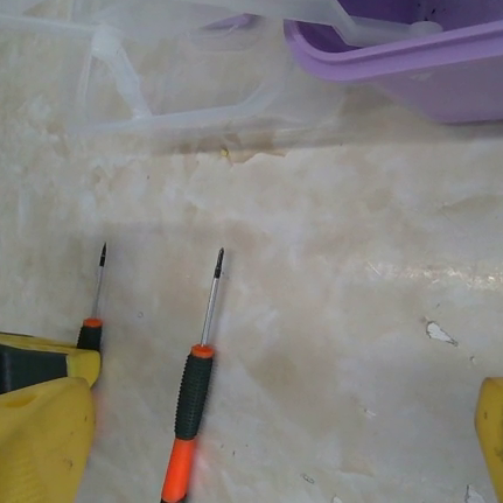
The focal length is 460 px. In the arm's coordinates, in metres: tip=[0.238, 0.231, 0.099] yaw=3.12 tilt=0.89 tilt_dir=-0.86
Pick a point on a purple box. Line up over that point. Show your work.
Purple box: pixel (493, 60)
Spot straight below the gripper: (445, 359)
Gap right in the picture: about 0.040 m
Gap up in the picture: about 0.069 m
Picture right, in the arm's axes = (cos(yaw), sin(yaw)) = (cos(3.12), sin(3.12)) = (-1.000, 0.022)
Picture up, in the arm's axes = (-sin(yaw), cos(yaw)) = (-0.022, -1.000)
Move = gap right * picture right + gap up * picture up = 0.040 * (-1.000, 0.022) + 0.069 * (-0.022, -1.000) = (-0.042, -0.068) m
Goal = tip + move = (0.238, 0.231) + (-0.042, -0.068) = (0.196, 0.163) m
Length of the move = sqrt((-0.042)^2 + (-0.068)^2) = 0.080 m
Lined up before the move (within 0.02 m)? 0.080 >= 0.02, so no
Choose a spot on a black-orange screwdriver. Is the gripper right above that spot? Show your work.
Black-orange screwdriver: pixel (193, 404)
Spot straight below the gripper: (445, 359)
Gap right in the picture: about -0.122 m
Gap up in the picture: about -0.029 m
Picture right, in the arm's axes = (cos(yaw), sin(yaw)) = (cos(3.12), sin(3.12)) = (-1.000, 0.022)
Picture up, in the arm's axes = (-sin(yaw), cos(yaw)) = (-0.022, -1.000)
Move = gap right * picture right + gap up * picture up = -0.122 * (-1.000, 0.022) + (-0.029) * (-0.022, -1.000) = (0.123, 0.026) m
Goal = tip + move = (0.238, 0.231) + (0.123, 0.026) = (0.361, 0.257) m
Length of the move = sqrt(0.123^2 + 0.026^2) = 0.126 m
Lined up (within 0.02 m)? 0.126 >= 0.02, so no
